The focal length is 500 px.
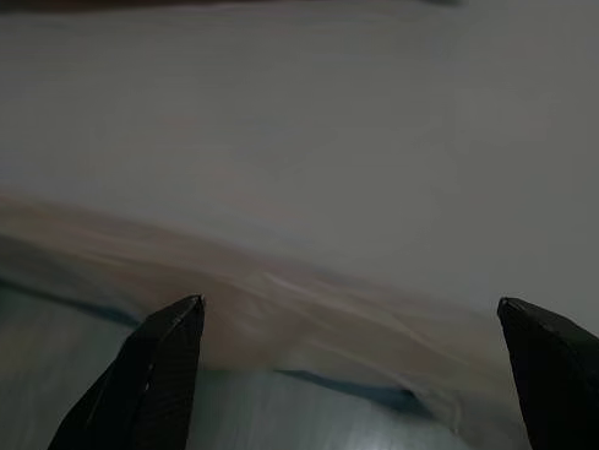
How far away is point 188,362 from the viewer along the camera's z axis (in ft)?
0.324

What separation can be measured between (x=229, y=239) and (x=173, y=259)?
39 mm

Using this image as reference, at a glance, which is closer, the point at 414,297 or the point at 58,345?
the point at 414,297

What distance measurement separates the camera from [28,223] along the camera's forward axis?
0.332 m

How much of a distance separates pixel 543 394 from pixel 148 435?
71mm

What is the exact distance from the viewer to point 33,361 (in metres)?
0.876

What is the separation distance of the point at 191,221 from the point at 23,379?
0.750 metres

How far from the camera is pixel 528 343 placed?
0.098 metres

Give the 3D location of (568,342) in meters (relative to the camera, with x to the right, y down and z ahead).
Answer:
(0.047, 0.021, 0.085)

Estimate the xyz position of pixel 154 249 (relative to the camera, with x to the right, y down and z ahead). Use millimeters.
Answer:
(-89, 15, 306)

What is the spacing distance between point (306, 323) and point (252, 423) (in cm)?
42.4

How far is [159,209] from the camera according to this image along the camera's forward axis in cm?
30.6

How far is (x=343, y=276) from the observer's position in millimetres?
286

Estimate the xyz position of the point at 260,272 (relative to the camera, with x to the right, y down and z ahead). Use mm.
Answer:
(-23, 29, 293)

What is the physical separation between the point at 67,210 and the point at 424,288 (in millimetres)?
223

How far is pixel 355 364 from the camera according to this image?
1.023 ft

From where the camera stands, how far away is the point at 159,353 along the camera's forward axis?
0.084 metres

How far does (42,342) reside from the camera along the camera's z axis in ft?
2.875

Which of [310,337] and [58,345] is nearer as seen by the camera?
[310,337]

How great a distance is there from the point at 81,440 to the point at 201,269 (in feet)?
0.767

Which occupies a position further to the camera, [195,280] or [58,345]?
[58,345]
